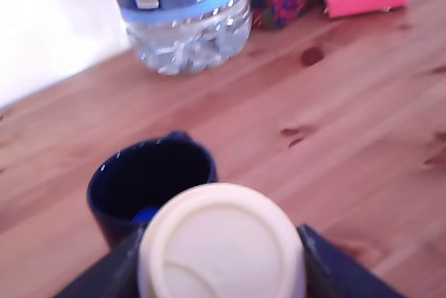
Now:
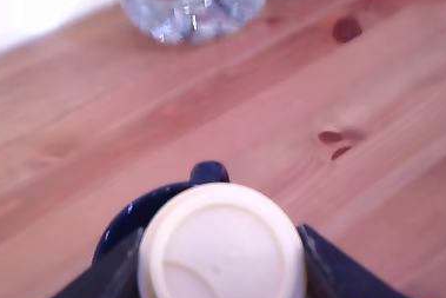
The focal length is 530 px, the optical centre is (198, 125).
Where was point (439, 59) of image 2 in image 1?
[382, 71]
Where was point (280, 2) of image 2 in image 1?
[260, 40]
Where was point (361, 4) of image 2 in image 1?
[326, 37]
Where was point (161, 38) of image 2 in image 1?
[164, 70]
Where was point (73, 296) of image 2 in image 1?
on the gripper
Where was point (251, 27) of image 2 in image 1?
[236, 60]
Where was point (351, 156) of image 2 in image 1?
[304, 143]
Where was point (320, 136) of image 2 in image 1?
[282, 131]
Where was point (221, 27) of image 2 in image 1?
[212, 60]
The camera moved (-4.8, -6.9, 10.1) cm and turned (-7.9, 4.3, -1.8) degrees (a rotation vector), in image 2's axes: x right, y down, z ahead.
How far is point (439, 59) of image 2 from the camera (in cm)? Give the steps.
Same point in image 1: (382, 71)
Lens distortion: small
With the camera's turn undone = (382, 71) rotated by (7.9, -4.3, 1.8) degrees = (345, 3)
Disparity in x = 345 - 439 = -94 px
Pixels from centre = 345 - 198 = 147 px
Depth = (focal length · move right - pixels from centre · move ahead) / disparity = (530 · (-4.8) - 147 · 10.1) / (-94) = (-2544 - 1484.7) / (-94) = -4028.7 / (-94) = 42.9 cm
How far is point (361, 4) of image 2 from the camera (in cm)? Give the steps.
Same point in image 1: (326, 37)
Lens distortion: small
With the camera's turn undone = (326, 37) rotated by (7.9, -4.3, 1.8) degrees = (292, -35)
Disparity in x = 292 - 361 = -69 px
Pixels from centre = 292 - 198 = 94 px
Depth = (focal length · move right - pixels from centre · move ahead) / disparity = (530 · (-4.8) - 94 · 10.1) / (-69) = (-2544 - 949.4) / (-69) = -3493.4 / (-69) = 50.6 cm
